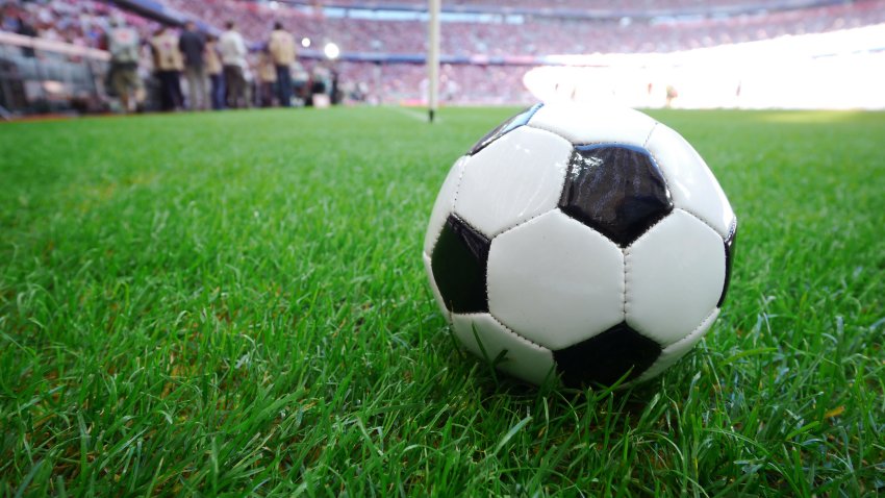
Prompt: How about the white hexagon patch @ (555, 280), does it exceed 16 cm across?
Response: no

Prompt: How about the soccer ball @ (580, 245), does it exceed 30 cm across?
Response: no

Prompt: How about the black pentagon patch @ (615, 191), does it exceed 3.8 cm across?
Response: yes

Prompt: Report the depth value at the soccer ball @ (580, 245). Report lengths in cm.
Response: around 39.2 cm

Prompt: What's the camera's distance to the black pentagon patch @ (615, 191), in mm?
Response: around 401 mm

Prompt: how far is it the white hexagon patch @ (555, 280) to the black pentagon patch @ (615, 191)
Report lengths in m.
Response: around 0.073 m

